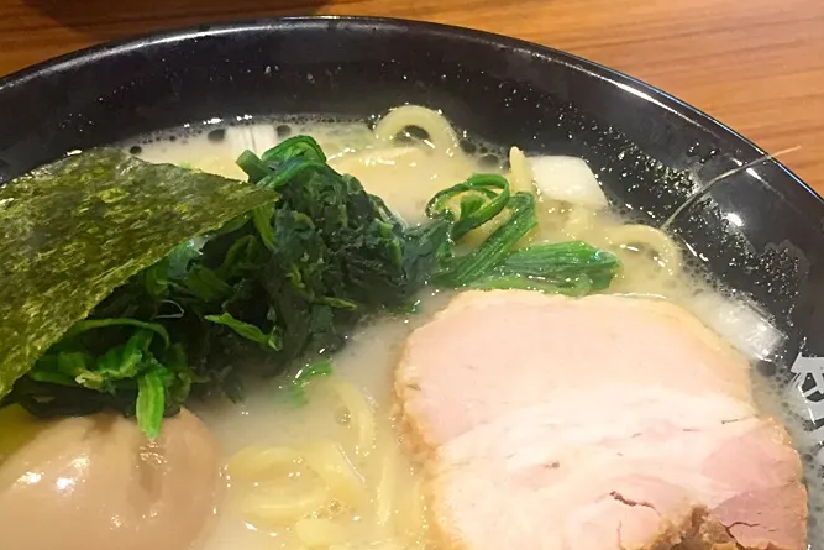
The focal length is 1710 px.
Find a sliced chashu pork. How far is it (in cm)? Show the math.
Position in the image: (592, 451)
Endpoints: (395, 381), (803, 529)
Size in the image = sqrt((803 - 395)^2 + (529 - 381)^2) = 434 px
Actual size ≈ 7.5 cm
Distance from the camera = focal length * actual size / size in the image = 1710 * 7.5 / 434 = 29.6 cm
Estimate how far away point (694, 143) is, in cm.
33.2
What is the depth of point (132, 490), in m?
0.28
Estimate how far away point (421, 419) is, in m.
0.30
